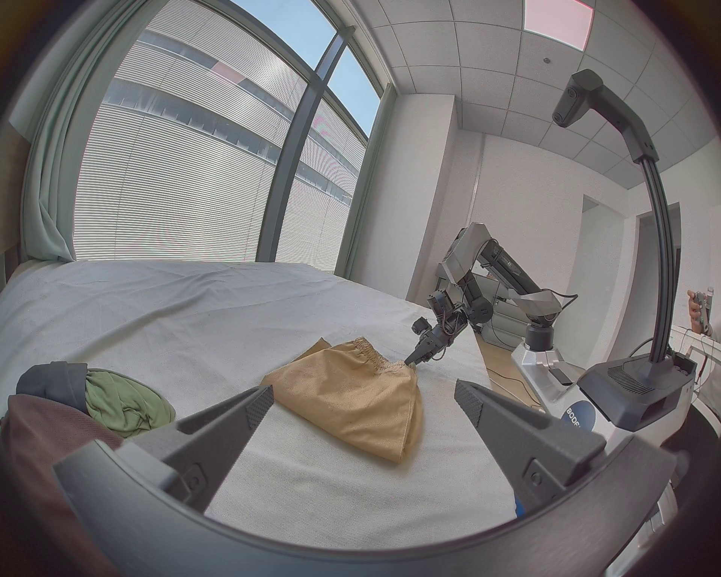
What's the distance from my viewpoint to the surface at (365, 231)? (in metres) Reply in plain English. Depth: 2.25 m.
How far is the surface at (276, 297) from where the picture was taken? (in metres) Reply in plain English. About 0.72 m.
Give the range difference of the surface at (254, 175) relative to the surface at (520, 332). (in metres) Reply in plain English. About -0.79 m.
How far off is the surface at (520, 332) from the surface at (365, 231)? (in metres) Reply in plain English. My estimate is 2.32 m.
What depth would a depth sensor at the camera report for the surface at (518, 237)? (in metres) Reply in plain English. Depth: 2.16 m.
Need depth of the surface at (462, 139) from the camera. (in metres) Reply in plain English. 2.29 m.
